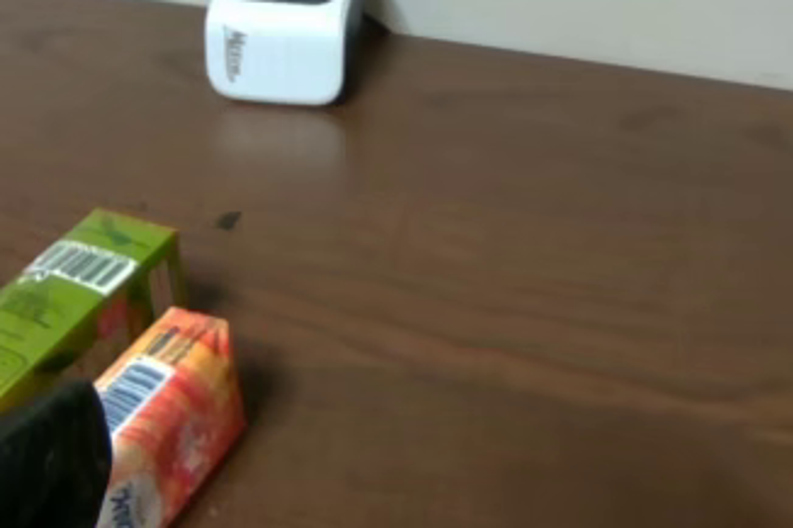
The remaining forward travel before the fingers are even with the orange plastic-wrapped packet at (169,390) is 4.6 inches.
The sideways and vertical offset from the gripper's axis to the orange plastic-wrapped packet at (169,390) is 4.0 inches to the left and 3.7 inches down.
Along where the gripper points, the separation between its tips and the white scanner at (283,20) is 15.8 inches.
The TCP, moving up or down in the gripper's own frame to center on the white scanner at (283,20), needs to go 2.0 inches down.
